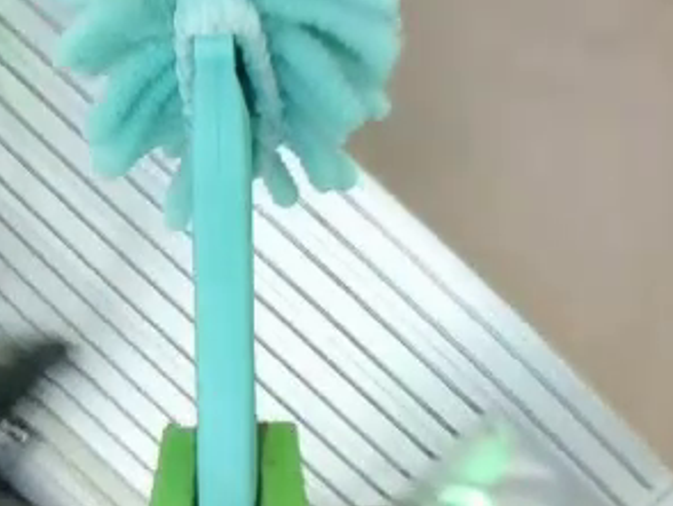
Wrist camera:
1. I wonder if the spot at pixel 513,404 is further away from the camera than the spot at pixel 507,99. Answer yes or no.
Yes
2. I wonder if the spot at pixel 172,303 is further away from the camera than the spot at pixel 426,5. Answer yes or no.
Yes
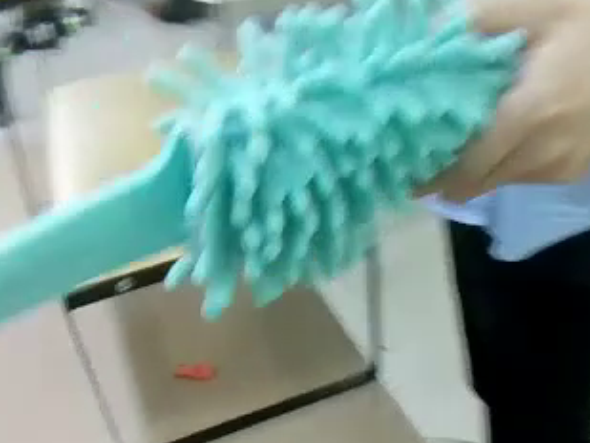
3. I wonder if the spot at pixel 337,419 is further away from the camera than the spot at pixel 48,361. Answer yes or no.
No
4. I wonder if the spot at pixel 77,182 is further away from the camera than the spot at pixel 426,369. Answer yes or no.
No
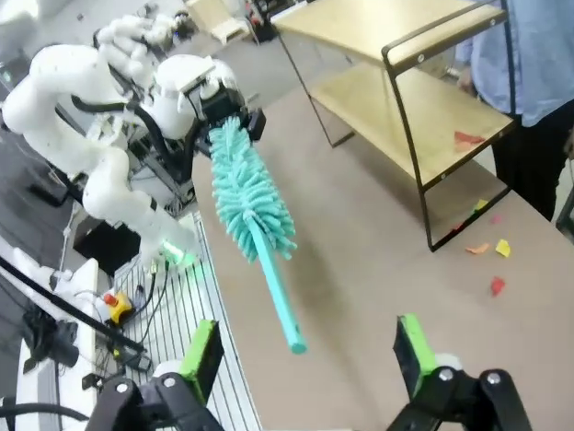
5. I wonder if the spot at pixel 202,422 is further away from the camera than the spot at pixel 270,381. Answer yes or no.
No
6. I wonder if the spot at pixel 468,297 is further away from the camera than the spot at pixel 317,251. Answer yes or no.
No
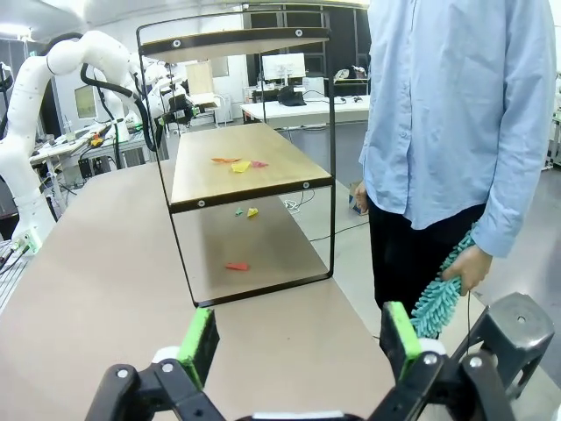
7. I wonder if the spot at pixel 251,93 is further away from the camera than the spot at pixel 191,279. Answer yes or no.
Yes
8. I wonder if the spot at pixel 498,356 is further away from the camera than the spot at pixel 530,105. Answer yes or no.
Yes
